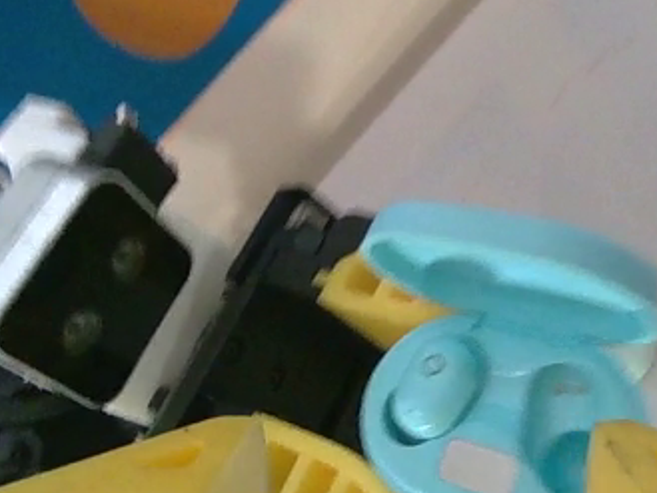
Query: In pixel coordinates where y counts downward from the top row, which of the earbud @ <434, 394> or the case lid has the larger y value?
Result: the earbud
Query: Turn the image a quarter turn anticlockwise: which of the earbud @ <434, 394> or the case lid is then nearer the left-hand edge?
Result: the case lid
